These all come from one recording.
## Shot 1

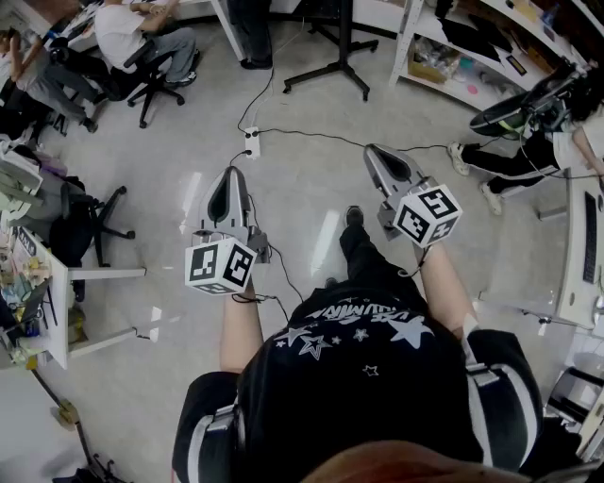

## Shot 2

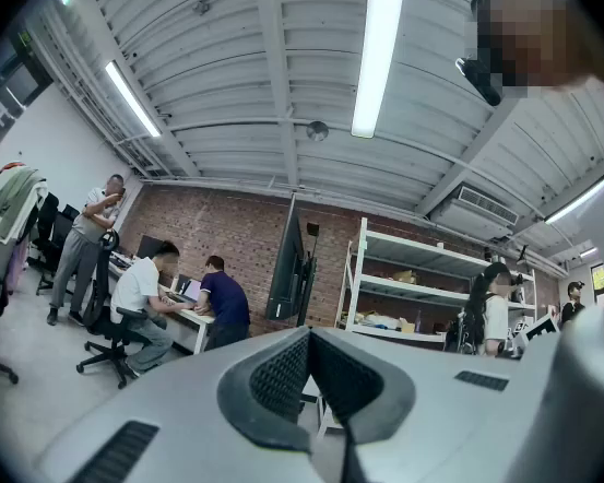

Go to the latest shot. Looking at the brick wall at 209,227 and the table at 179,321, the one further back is the brick wall.
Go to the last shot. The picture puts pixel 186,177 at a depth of 9 feet.
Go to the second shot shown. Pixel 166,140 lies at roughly 7 feet from the camera.
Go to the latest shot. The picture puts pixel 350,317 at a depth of 4 feet.
